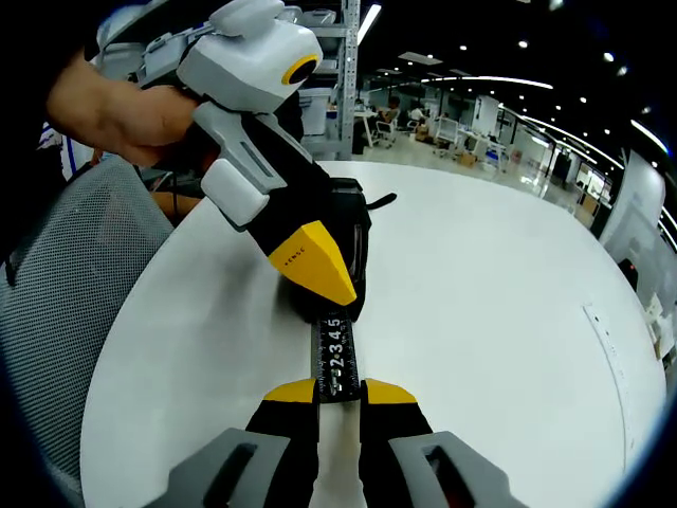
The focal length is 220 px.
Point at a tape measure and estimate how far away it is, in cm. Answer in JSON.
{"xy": [332, 330], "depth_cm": 13.8}
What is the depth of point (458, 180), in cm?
45.6
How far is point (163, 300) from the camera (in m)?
0.165
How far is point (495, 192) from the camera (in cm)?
44.4
